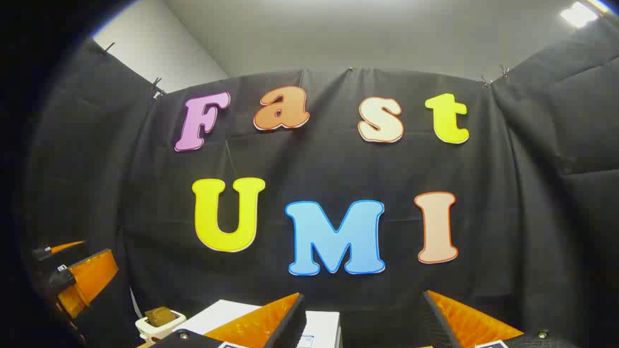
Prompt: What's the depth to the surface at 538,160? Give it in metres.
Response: 0.485 metres

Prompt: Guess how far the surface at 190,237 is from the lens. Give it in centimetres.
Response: 78.2 centimetres

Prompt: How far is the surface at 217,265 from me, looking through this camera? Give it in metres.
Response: 0.751 metres

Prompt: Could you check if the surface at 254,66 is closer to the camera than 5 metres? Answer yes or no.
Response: Yes

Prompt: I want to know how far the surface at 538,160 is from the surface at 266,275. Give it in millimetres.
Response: 1094 millimetres

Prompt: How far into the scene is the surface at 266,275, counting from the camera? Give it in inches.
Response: 28.7 inches

